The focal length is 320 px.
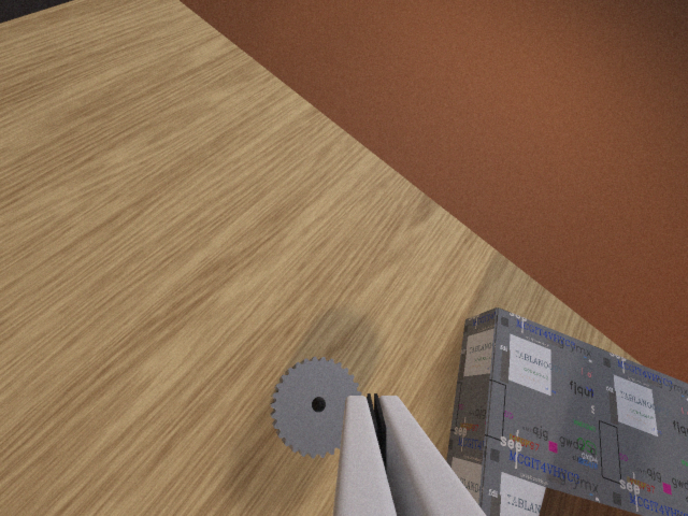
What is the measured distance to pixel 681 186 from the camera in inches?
59.49

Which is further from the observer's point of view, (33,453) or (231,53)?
(231,53)

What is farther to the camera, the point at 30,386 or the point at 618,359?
the point at 618,359

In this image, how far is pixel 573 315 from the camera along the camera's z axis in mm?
246

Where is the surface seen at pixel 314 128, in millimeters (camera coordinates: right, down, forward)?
(-23, -103, 257)

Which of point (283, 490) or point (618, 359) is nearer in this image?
point (283, 490)

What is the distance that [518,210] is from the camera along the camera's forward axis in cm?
119.1

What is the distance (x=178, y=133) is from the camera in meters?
0.23

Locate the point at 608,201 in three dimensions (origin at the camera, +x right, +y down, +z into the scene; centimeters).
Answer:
(109.2, -23.3, 133.8)

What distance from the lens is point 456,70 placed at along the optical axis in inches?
56.89

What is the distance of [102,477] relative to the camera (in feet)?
0.48

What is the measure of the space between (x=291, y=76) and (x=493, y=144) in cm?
82.7

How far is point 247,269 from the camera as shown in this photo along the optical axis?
0.20 m

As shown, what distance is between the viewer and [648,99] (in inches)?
69.81

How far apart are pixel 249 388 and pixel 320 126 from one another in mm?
198

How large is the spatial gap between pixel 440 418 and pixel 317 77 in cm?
128.5

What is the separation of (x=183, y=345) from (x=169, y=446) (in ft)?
0.15
